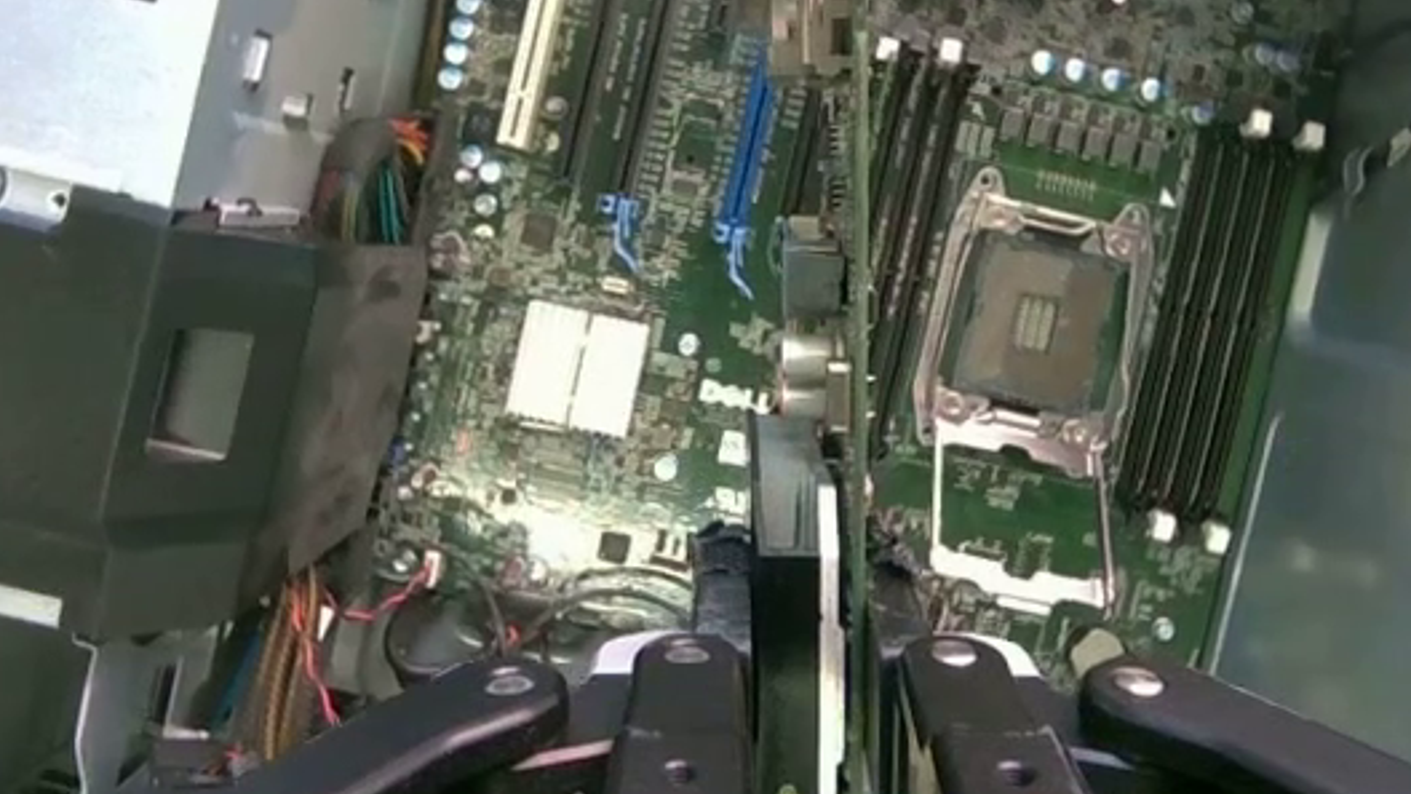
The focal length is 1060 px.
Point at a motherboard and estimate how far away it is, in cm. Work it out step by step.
Pixel: (1099, 60)
Opposite edges: (450, 185), (1284, 301)
Size in pixels = sqrt((1284 - 450)^2 + (301 - 185)^2) = 842 px
Physical size ≈ 30.7 cm
Depth = focal length * physical size / size in pixels = 1060 * 30.7 / 842 = 38.6 cm
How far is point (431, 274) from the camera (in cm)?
37.7
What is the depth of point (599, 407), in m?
0.37
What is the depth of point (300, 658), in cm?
30.6
